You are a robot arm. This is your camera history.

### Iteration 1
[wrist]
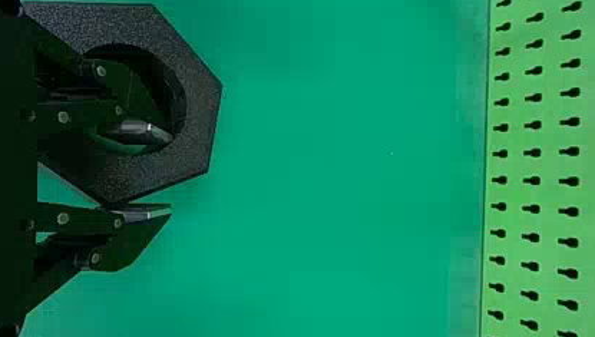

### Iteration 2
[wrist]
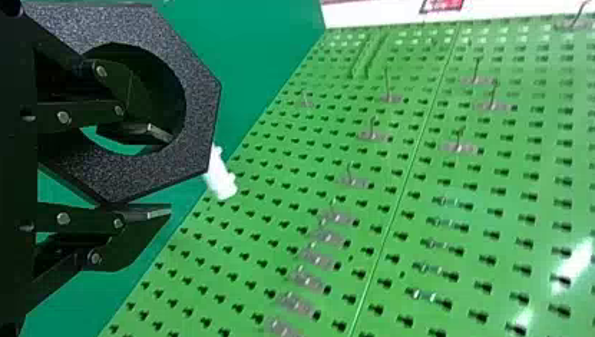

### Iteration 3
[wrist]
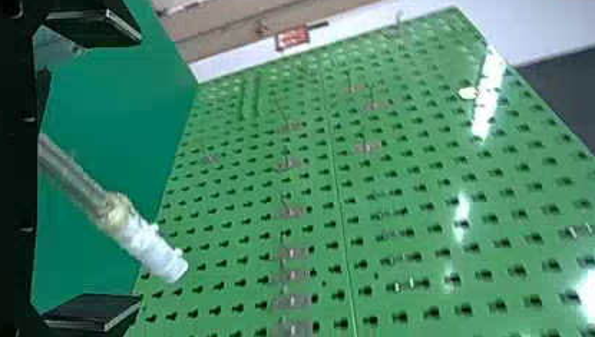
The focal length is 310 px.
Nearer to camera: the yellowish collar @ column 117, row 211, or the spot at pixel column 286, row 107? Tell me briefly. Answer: Going with the yellowish collar @ column 117, row 211.
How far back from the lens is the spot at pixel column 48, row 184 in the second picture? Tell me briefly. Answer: Roughly 21.9 inches from the viewpoint.
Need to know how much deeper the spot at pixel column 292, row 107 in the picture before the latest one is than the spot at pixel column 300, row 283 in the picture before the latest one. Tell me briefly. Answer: Estimated 15.0 inches.
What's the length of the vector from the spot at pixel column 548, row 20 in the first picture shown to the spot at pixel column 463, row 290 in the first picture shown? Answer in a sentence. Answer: It comes to 20.1 inches.
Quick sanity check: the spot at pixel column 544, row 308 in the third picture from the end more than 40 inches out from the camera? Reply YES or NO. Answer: NO
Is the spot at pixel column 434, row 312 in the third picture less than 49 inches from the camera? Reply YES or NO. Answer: YES
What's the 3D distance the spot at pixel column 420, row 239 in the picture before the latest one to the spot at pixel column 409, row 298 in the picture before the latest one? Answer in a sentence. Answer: I'd say 4.5 inches.
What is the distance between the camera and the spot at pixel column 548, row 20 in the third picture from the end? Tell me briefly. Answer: Roughly 21.7 inches.
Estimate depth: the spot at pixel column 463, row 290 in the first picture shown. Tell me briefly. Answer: Around 22.4 inches.
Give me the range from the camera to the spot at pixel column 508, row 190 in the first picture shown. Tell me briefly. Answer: Maybe 22.7 inches.
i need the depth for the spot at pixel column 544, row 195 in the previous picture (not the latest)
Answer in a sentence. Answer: It's roughly 22.5 inches from the lens.
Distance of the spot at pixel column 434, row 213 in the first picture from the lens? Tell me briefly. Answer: Roughly 20.9 inches.
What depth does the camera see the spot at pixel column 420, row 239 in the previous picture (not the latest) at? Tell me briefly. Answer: Maybe 23.2 inches.
